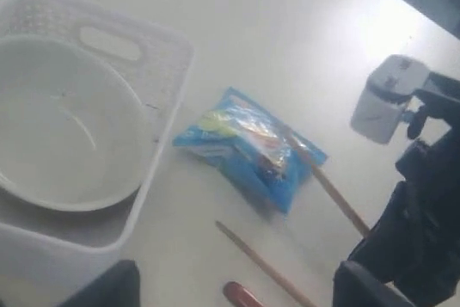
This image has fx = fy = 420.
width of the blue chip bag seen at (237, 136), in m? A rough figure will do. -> approx. 0.11 meters
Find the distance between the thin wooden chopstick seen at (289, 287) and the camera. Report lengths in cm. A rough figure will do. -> approx. 36 centimeters
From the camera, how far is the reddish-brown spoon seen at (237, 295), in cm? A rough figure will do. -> approx. 34 centimeters
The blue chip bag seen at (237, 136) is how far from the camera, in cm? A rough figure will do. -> approx. 37 centimeters
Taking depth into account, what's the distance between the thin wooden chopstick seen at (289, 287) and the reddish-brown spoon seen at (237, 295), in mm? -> approx. 51 millimeters
